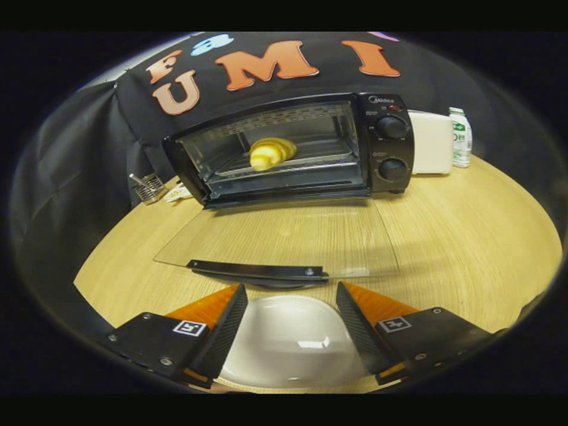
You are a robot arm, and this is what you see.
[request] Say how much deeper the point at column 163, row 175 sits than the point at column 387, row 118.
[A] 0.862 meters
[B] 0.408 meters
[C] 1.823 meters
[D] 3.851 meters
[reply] A
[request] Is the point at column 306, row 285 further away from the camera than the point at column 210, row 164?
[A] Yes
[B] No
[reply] B
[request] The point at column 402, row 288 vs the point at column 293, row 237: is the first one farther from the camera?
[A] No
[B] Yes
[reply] A
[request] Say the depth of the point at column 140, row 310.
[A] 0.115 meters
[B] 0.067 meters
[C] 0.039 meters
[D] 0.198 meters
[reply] D
